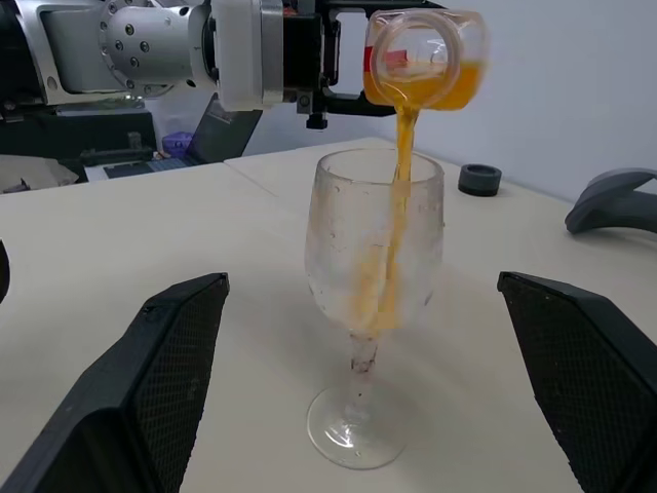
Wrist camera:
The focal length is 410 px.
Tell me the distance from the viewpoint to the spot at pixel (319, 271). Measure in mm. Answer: 204
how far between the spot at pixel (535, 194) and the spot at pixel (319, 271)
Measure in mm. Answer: 569
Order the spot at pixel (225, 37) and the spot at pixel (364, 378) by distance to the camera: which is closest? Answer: spot at pixel (225, 37)
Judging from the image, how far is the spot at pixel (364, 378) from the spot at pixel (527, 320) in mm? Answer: 168
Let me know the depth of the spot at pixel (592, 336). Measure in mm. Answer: 69
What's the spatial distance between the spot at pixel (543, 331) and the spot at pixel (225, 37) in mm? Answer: 198
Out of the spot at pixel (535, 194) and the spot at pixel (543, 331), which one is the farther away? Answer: spot at pixel (535, 194)
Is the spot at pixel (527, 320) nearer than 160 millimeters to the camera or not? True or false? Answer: True.
